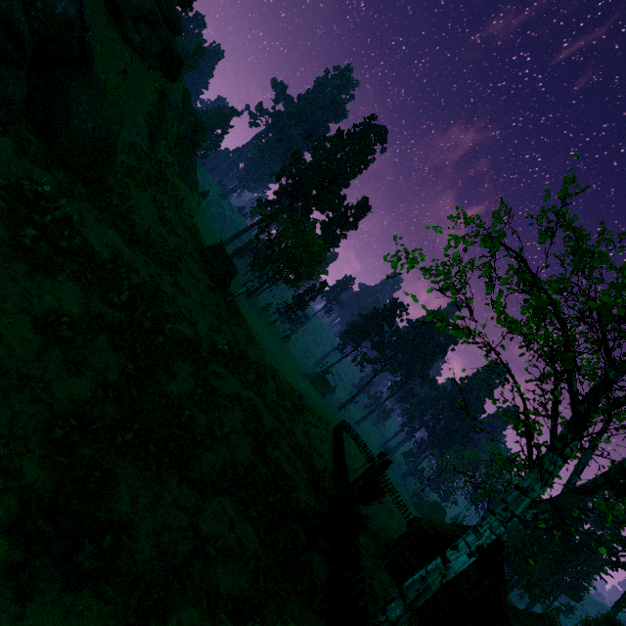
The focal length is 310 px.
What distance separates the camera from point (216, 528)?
7.95 meters

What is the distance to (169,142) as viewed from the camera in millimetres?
27984

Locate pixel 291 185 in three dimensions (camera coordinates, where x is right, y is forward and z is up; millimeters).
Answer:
(-3498, 52062, 21232)

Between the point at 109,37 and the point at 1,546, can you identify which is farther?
the point at 109,37

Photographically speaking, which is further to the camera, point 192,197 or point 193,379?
point 192,197

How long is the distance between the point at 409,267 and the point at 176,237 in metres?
17.7

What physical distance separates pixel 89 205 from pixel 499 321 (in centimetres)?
1670

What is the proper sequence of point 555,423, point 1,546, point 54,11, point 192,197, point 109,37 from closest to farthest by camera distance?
point 1,546 → point 555,423 → point 54,11 → point 109,37 → point 192,197

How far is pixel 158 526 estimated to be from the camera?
6906 mm

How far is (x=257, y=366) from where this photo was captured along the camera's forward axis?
23.9 m

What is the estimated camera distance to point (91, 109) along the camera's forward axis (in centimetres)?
1371

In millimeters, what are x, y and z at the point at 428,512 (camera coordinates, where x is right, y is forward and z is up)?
(24209, 65375, -41574)

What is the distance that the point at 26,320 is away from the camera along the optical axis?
722 centimetres

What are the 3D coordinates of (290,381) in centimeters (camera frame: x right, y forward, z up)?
(-284, 4034, -889)

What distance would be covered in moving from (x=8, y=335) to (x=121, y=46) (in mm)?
22851

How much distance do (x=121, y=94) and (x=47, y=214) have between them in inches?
615

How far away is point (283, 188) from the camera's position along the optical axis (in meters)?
57.6

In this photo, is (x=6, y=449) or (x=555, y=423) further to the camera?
(x=555, y=423)

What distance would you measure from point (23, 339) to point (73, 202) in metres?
8.60

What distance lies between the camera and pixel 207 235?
5494cm

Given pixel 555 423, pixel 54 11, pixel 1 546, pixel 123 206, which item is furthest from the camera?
pixel 123 206

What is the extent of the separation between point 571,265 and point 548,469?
18.2 ft

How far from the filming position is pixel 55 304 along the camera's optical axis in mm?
8078
